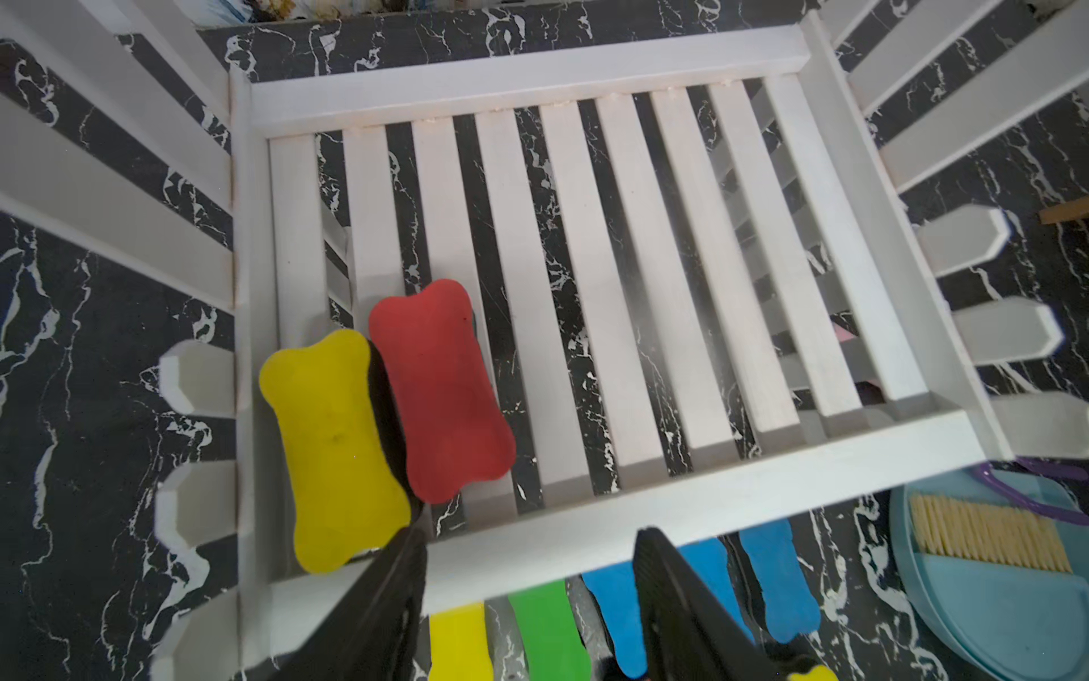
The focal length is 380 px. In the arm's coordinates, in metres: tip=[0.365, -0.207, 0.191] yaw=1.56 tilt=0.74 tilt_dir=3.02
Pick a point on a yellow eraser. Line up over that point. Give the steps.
Yellow eraser: at (336, 449)
Where the gripper would land: (522, 518)
Offset right in the image ≈ -0.062 m
Offset up in the image ≈ 0.022 m
Image right, in the arm's axes = (cos(yaw), sin(yaw)) = (cos(1.56), sin(1.56)) = (0.011, 1.000)
Image up, in the arm's axes = (-sin(yaw), cos(yaw)) = (-1.000, 0.011)
Move = offset right × image right + offset up × image up = -0.062 × (0.011, 1.000) + 0.022 × (-1.000, 0.011) = (-0.023, -0.062) m
Goal = tip + move = (0.365, -0.207) + (-0.023, -0.062) = (0.342, -0.269) m
Distance to move = √((-0.023)² + (-0.062)²) = 0.066 m
Lined up already (within 0.02 m)? 0.066 ≥ 0.02, so no
